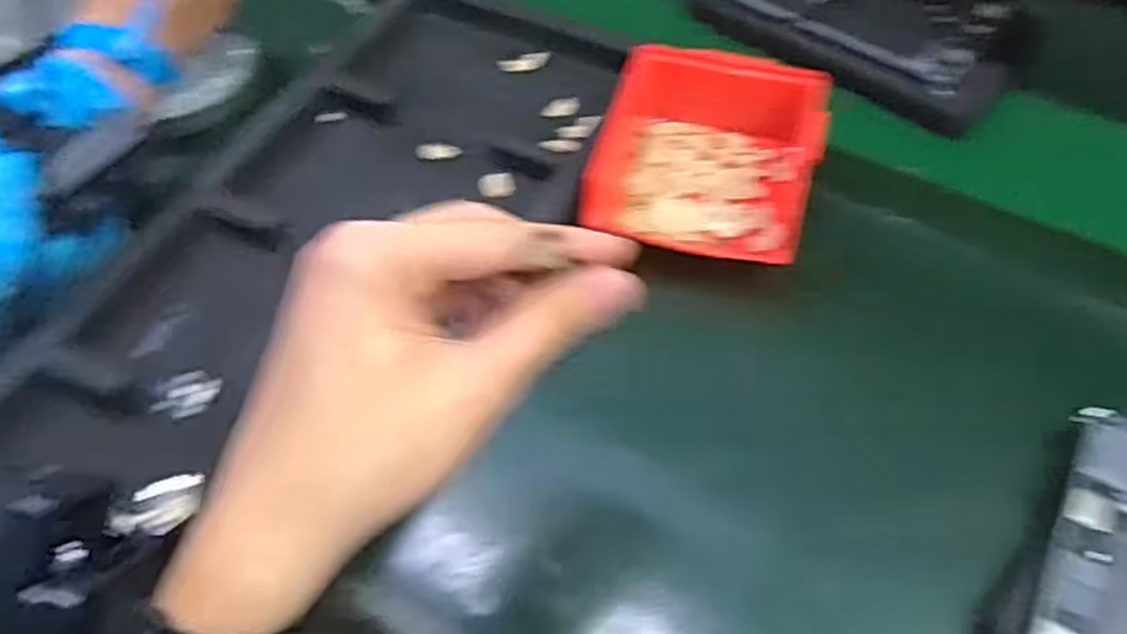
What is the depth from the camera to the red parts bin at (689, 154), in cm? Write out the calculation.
Opposite edges: (598, 130), (812, 181)
Real size parallel to the image plane ≈ 14.3 cm
Size in the image = √((812 - 598)² + (181 - 130)²) = 220 px
Focal length ≈ 820 px
Distance from the camera = focal length · real size / size in the image = 820 · 14.3 / 220 = 53.3 cm
